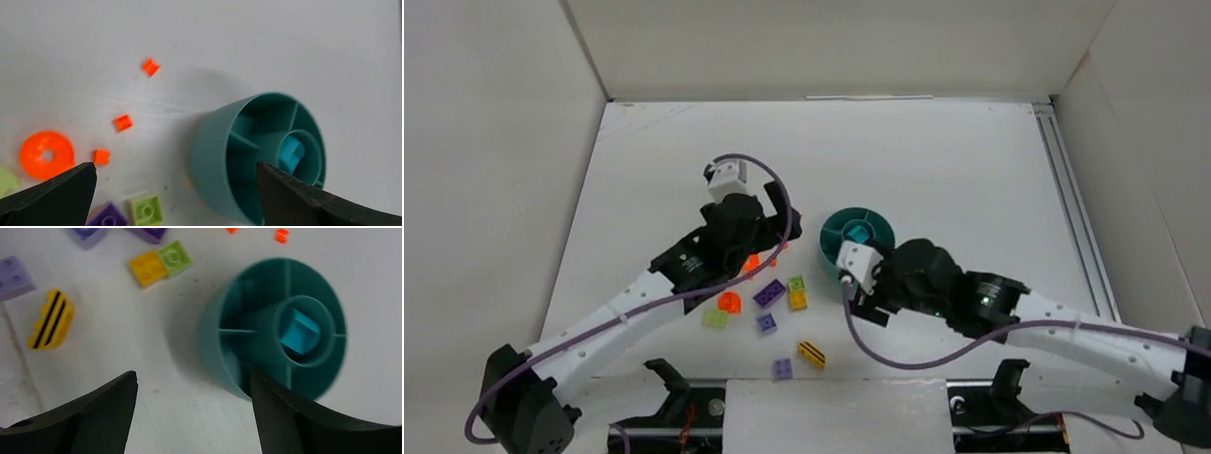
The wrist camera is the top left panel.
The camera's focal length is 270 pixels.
How far into the scene is the lime brick at (146, 211), counting from the camera? In cm, please. Answer in JSON. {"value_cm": 29.6}
Please say whether the lime brick at (146, 211) lies to the right of the robot's hand. Answer in JSON. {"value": false}
